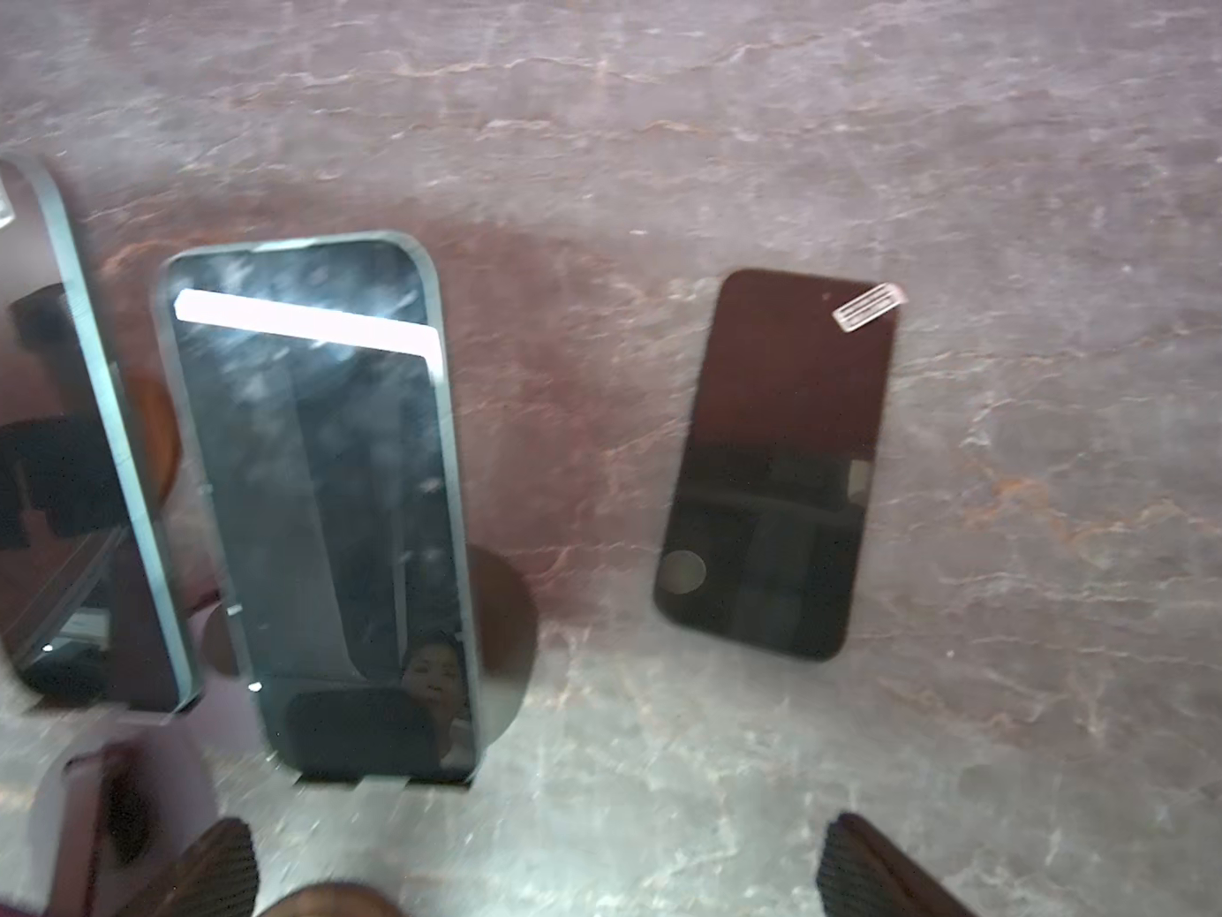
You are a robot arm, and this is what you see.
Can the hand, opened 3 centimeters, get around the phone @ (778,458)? nope
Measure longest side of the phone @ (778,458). Best guess, 14.7 centimeters.
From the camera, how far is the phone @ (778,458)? Around 23.8 centimeters.
